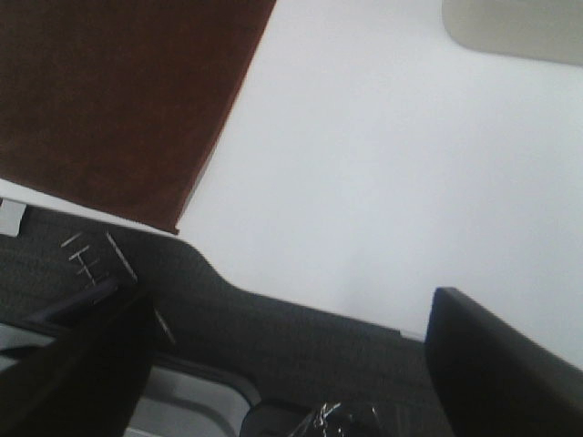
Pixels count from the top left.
> How far off is the surface at (x=501, y=150) from whoever took this picture in centimetres? No need to be exact.
32 centimetres
> I'd like the distance from the camera to the surface at (x=369, y=87). Measure in centimetres. No need to be exact.
33 centimetres
> How far from the camera would you say the surface at (x=484, y=371) is in centimetres? No need to be exact.
9 centimetres
> How far back from the lens is the surface at (x=576, y=286) in centimetres? No need to be exact.
29 centimetres
